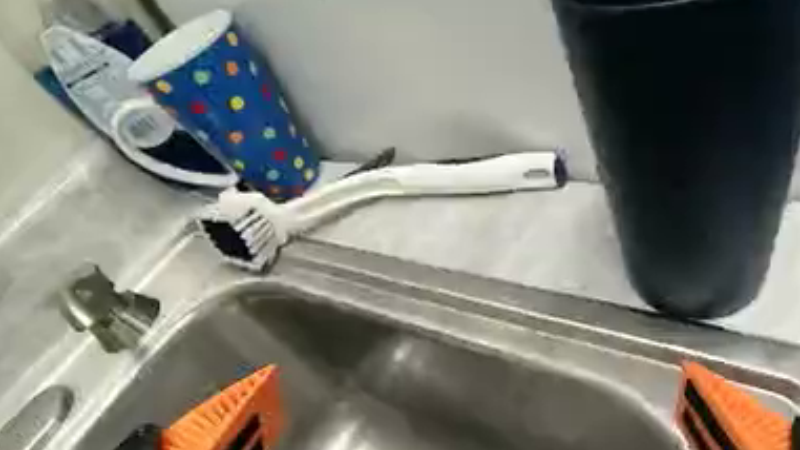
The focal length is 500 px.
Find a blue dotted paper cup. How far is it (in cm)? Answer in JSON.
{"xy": [206, 74], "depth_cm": 35.9}
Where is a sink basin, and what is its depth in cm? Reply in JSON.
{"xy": [481, 448], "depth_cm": 43.3}
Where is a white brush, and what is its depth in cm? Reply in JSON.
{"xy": [248, 228], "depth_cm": 37.6}
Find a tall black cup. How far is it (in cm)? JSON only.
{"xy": [691, 1], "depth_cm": 13.3}
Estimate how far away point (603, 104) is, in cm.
17.5
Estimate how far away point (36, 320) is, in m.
0.426
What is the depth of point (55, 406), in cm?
37.1
